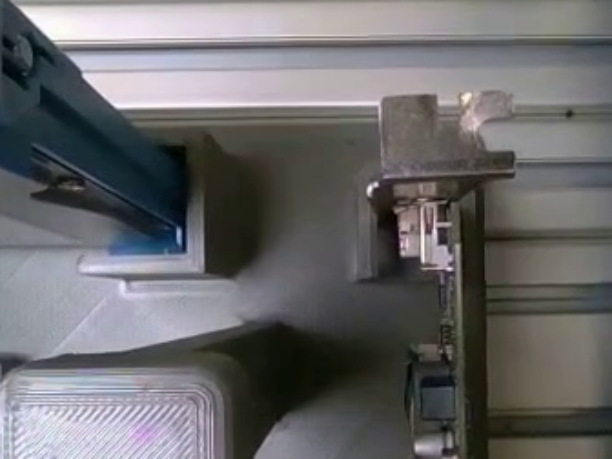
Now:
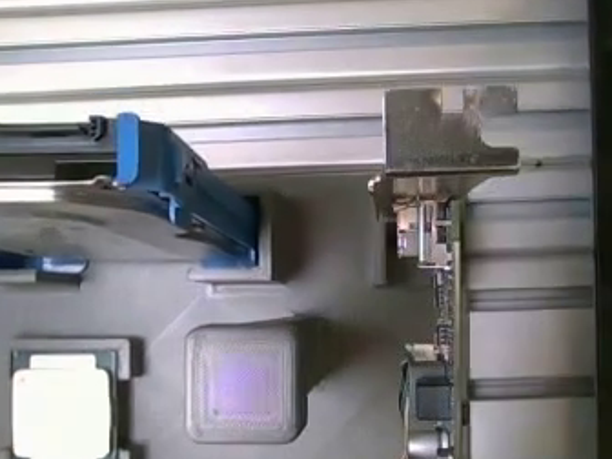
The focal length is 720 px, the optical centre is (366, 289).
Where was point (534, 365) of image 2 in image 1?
[571, 389]
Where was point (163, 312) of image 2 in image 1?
[54, 320]
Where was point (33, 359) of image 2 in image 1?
out of view
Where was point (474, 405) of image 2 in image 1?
[493, 442]
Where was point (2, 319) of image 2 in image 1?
out of view
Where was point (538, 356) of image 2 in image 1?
[576, 377]
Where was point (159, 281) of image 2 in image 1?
[46, 277]
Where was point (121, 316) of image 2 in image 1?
out of view
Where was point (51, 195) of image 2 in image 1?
out of view
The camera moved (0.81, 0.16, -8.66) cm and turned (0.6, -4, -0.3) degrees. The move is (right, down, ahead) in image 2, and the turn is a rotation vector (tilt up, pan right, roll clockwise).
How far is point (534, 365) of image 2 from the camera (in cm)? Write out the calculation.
Match in image 1: (571, 389)
Lens distortion: small
With the camera's turn undone = (571, 389) rotated by (-0.6, 4, 0.3) degrees = (626, 400)
Disparity in x = 626 - 534 = 92 px
Pixels from centre = 626 - 366 = 260 px
Depth = (focal length × move right - pixels from centre × move ahead) / disparity = (720 × 0.81 - 260 × (-8.66)) / 92 = (583.2 - (-2251.6)) / 92 = 2834.8 / 92 = 30.8 cm
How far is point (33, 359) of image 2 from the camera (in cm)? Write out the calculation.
Match in image 1: out of view, so can't triangulate
Depth by eye ≈ 29.7 cm
